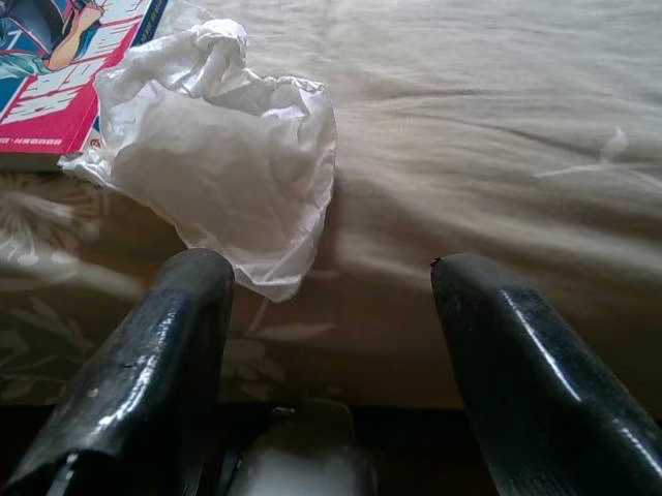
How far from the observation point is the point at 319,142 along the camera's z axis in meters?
0.20

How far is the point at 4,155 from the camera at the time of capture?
205mm

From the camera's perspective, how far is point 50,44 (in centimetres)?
24.5

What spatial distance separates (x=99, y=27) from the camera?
0.25 m

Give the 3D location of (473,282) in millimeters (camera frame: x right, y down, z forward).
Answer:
(28, 7, 81)

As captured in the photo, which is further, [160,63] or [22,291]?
[22,291]

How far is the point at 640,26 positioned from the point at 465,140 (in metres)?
0.14

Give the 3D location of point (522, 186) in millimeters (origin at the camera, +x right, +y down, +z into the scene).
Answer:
(91, -28, 194)

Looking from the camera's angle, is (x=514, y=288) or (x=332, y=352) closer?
(x=514, y=288)

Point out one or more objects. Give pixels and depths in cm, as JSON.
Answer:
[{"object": "tissue", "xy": [222, 155], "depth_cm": 19.0}]

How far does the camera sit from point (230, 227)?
19.0 cm

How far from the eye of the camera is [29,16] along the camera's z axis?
258 millimetres

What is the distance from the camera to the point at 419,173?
0.20 meters

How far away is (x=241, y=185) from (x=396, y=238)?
0.246 ft

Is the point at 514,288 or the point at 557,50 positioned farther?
the point at 557,50

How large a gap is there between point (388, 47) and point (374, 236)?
0.12m

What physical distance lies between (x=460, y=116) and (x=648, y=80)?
10.3 centimetres

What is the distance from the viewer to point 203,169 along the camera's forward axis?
190mm
